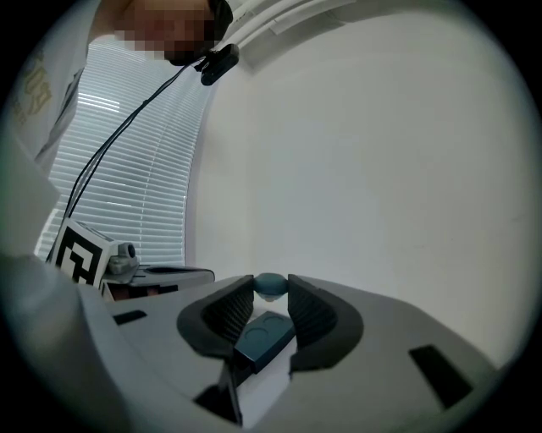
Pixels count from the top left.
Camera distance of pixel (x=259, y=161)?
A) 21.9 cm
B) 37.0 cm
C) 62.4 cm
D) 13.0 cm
C)

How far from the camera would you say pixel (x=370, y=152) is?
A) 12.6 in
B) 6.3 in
A)

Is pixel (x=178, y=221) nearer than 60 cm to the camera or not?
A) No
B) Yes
B)

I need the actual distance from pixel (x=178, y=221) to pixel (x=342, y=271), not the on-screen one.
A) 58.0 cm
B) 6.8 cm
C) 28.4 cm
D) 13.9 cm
A)

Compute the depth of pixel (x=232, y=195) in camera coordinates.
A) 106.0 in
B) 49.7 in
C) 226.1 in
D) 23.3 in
D)

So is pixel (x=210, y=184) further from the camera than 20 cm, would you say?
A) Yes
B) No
A)

